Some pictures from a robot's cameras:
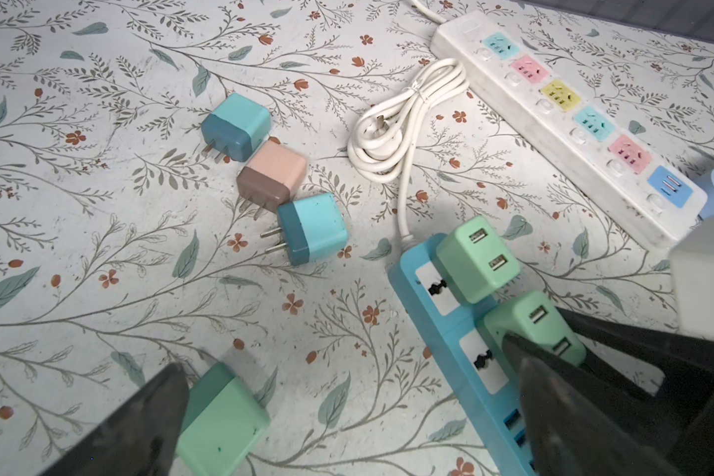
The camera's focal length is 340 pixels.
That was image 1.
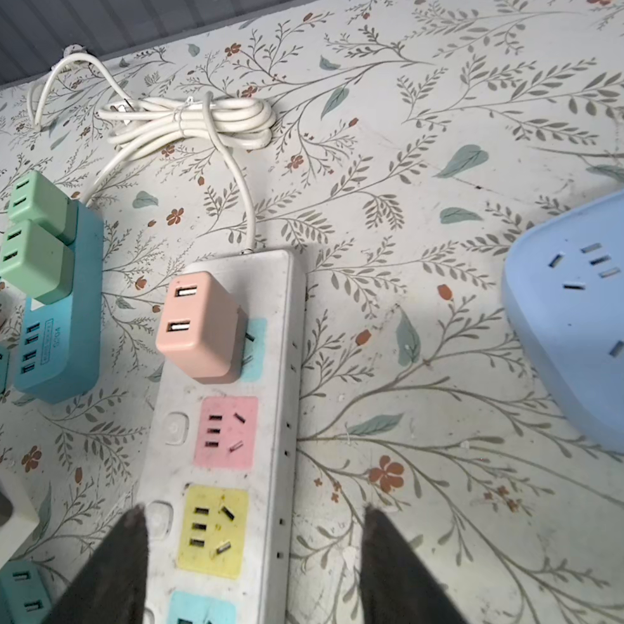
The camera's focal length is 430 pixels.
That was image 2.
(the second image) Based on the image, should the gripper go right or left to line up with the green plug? left
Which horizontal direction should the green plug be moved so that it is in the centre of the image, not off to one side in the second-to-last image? left
